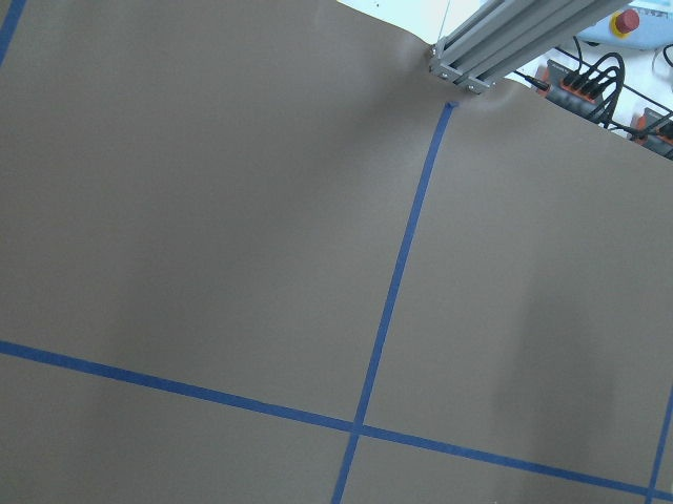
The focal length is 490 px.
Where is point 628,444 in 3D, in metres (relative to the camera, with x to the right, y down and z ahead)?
(0.348, 0.228, 0.579)

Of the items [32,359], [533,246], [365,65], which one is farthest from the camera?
[533,246]

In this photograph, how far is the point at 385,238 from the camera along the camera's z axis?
0.496m

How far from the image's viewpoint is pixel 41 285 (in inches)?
16.10

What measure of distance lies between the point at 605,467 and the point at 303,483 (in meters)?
0.362

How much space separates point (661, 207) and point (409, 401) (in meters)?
0.399

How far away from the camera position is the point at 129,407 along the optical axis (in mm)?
427

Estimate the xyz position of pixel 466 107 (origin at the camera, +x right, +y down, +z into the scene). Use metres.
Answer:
(0.139, -0.157, 0.522)

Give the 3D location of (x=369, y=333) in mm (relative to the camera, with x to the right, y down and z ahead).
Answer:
(33, 80, 490)

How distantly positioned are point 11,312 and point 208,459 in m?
0.211

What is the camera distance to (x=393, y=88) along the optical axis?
49.9cm

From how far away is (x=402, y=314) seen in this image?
50.0 centimetres

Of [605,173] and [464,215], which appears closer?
[464,215]

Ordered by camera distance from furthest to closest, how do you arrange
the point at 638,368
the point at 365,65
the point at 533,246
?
1. the point at 638,368
2. the point at 533,246
3. the point at 365,65

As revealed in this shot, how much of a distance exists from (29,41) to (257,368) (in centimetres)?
34.4

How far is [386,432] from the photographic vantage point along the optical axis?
0.493 m

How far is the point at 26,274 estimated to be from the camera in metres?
0.406

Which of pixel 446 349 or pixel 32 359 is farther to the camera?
pixel 446 349

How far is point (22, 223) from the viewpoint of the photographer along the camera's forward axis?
40.6 cm

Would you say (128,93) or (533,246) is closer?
(128,93)

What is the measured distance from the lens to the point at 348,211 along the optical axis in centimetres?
48.5

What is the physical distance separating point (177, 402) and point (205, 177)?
20.5cm

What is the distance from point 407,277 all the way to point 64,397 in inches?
13.02
